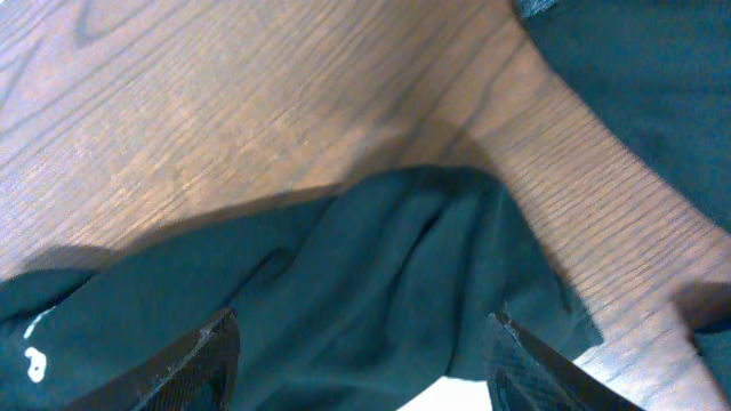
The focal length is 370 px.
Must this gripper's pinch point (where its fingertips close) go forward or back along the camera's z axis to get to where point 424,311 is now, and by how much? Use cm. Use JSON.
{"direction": "forward", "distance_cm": 12.7}

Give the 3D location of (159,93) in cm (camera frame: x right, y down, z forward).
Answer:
(-15.9, -8.7, 28.9)

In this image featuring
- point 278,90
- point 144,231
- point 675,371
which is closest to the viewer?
point 675,371

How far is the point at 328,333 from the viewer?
0.232m

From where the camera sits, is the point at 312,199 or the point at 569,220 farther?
the point at 312,199

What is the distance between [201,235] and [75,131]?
0.515ft

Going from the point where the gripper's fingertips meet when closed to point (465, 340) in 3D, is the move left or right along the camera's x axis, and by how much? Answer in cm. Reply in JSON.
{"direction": "right", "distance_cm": 6.0}

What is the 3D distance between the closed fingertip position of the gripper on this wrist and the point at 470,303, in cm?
13.6

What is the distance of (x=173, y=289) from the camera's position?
272mm

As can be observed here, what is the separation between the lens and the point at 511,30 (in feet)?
0.722

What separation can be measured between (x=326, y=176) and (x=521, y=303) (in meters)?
0.141

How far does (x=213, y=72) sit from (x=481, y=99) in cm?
19.4

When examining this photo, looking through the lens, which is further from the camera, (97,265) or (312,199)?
(97,265)

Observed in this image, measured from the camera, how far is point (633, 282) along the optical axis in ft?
0.650

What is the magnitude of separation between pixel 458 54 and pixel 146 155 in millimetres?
243

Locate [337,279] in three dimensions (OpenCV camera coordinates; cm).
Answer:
(-1.5, 4.8, 23.4)

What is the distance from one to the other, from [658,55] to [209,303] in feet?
1.027

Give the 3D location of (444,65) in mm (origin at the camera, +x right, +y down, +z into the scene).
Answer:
(52, -86, 230)

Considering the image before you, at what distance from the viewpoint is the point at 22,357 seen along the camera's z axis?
30.1 centimetres

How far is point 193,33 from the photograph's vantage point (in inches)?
11.11

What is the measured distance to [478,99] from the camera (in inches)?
8.81

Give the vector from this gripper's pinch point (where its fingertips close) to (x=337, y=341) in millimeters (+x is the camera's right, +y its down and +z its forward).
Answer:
(-15, 53, 140)

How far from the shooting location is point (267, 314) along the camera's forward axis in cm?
24.3

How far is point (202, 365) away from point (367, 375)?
172 mm

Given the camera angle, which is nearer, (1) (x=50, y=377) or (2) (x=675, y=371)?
(2) (x=675, y=371)

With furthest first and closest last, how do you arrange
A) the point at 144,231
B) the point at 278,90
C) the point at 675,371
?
1. the point at 144,231
2. the point at 278,90
3. the point at 675,371

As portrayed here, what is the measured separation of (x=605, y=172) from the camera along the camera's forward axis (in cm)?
20.4
